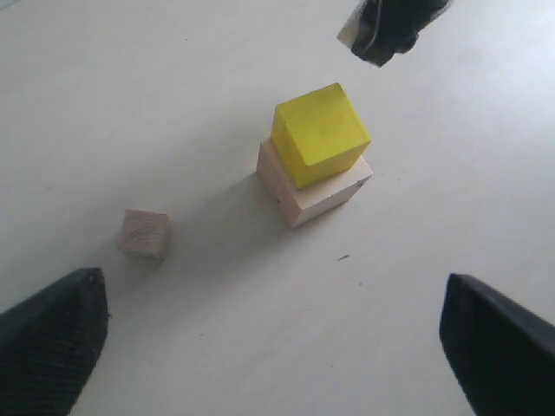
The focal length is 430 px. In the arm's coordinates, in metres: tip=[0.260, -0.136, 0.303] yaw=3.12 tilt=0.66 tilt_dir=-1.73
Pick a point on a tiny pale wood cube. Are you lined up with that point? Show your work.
Tiny pale wood cube: at (145, 230)
Going straight down, the gripper lands at: (244, 313)
Error right in the image ≈ -0.096 m
Error up in the image ≈ 0.075 m
Image right, in the arm's axes = (cos(yaw), sin(yaw)) = (cos(3.12), sin(3.12)) = (-1.000, 0.022)
Image up, in the arm's axes = (-sin(yaw), cos(yaw)) = (-0.022, -1.000)
Move = error right × image right + error up × image up = -0.096 × (-1.000, 0.022) + 0.075 × (-0.022, -1.000) = (0.094, -0.077) m
New position = tip + move = (0.260, -0.136) + (0.094, -0.077) = (0.354, -0.213) m
Distance to move = √(0.094² + (-0.077)²) = 0.122 m
Lined up (within 0.02 m)? 0.122 ≥ 0.02, so no
